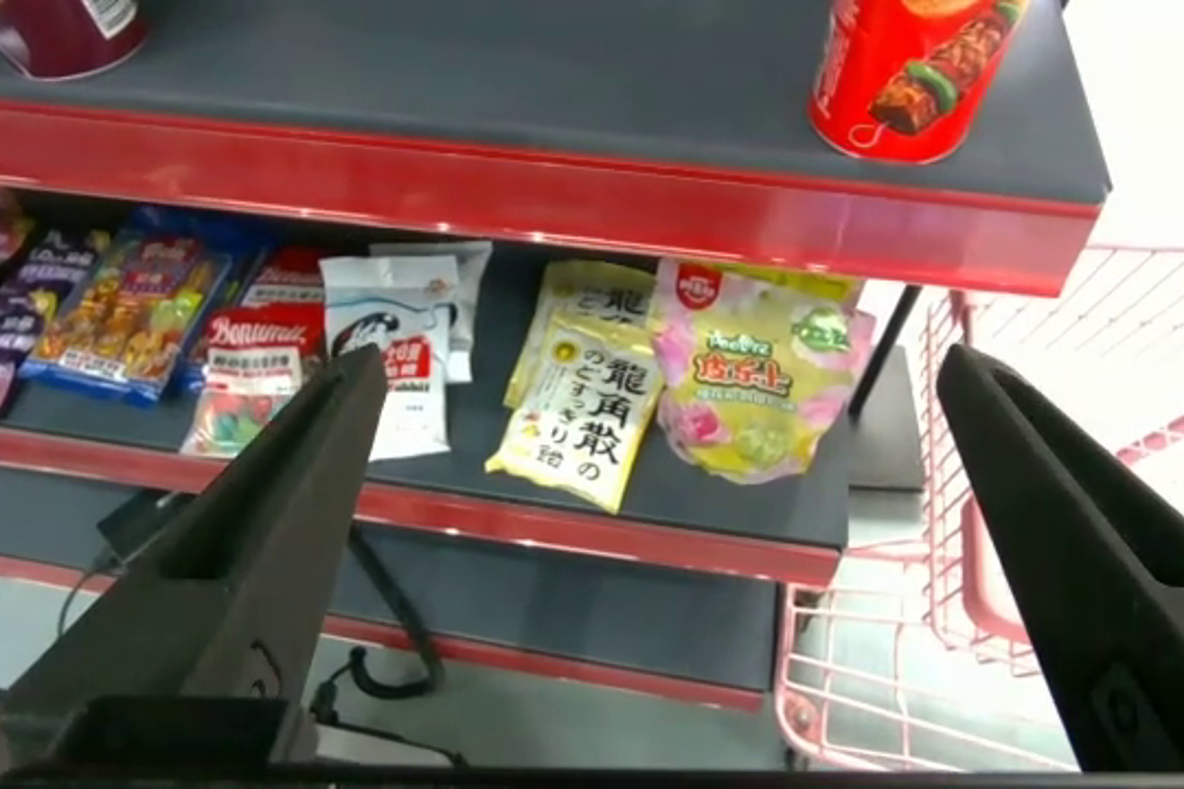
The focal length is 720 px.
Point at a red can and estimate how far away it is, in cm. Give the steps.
Location: (915, 51)
Edges: (816, 82), (989, 82)
Size in pixels = 989 − 816 = 173 px
True size ≈ 6.2 cm
Distance = focal length × true size ÷ size in pixels = 720 × 6.2 ÷ 173 = 25.8 cm
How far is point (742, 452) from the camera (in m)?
0.64
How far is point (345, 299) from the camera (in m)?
0.73
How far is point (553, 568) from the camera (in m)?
1.04
